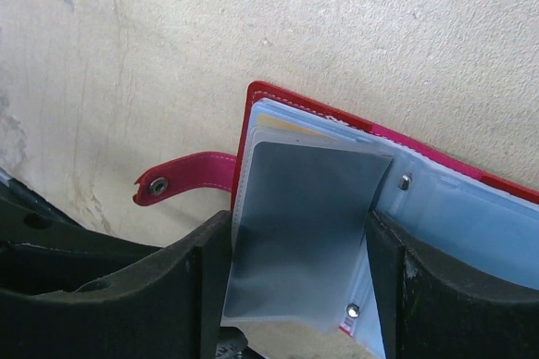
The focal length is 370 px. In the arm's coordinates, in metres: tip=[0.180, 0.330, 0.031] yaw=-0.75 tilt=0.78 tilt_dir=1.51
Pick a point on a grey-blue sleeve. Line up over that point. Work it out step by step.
Grey-blue sleeve: pixel (306, 231)
Spot straight below the gripper: (299, 218)
Gap right in the picture ≈ 0.006 m
Gap up in the picture ≈ -0.002 m
Picture right, in the arm's axes = (cos(yaw), sin(yaw)) = (cos(-0.75), sin(-0.75)) = (0.732, -0.682)
Picture up, in the arm's axes = (-sin(yaw), cos(yaw)) = (0.682, 0.732)
Move = gap right * picture right + gap up * picture up = 0.006 * (0.732, -0.682) + (-0.002) * (0.682, 0.732) = (0.003, -0.006) m
Goal = tip + move = (0.180, 0.330) + (0.003, -0.006) = (0.183, 0.324) m
Length of the move = sqrt(0.003^2 + (-0.006)^2) = 0.007 m
Already lined up (within 0.02 m)? 0.007 < 0.02, so yes
